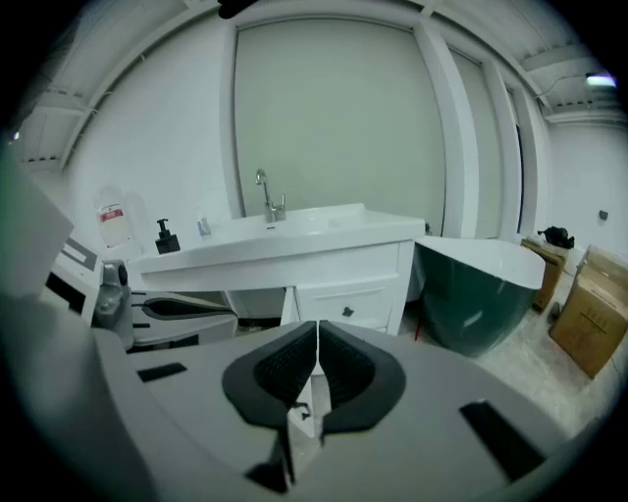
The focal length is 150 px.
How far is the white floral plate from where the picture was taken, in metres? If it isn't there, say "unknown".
unknown

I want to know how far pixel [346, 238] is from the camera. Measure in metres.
roughly 0.353 m

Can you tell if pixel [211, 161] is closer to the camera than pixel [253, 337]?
no

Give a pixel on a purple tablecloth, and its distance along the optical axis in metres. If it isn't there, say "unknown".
unknown

